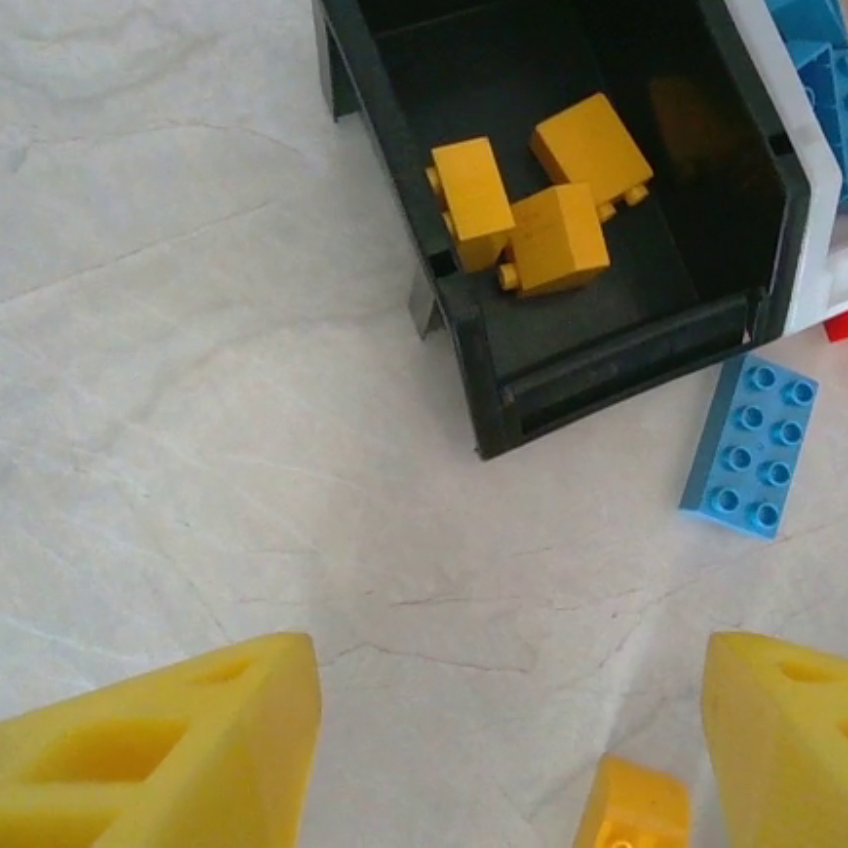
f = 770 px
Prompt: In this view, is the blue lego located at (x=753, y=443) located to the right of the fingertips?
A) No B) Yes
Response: B) Yes

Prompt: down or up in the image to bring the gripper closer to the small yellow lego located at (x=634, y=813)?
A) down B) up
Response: A) down

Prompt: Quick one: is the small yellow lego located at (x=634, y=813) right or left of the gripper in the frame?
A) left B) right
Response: B) right

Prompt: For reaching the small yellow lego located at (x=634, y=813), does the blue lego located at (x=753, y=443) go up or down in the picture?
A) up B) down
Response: B) down

